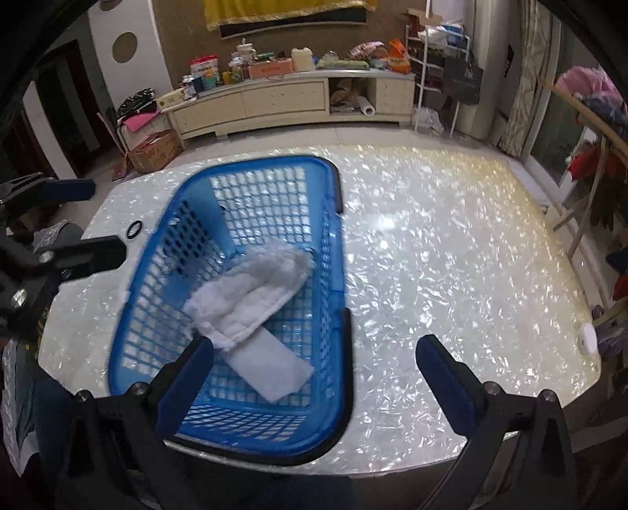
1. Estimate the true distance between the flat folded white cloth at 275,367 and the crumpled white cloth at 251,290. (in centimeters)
9.2
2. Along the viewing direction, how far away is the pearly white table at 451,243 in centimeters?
33.0
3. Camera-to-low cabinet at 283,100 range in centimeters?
130.9
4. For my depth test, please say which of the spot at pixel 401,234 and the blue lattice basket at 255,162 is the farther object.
spot at pixel 401,234
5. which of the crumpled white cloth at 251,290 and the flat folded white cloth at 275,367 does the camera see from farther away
crumpled white cloth
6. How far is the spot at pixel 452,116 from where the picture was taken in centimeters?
134.2
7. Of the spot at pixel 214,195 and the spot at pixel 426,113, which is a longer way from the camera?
spot at pixel 426,113
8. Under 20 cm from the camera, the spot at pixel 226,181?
Nope.
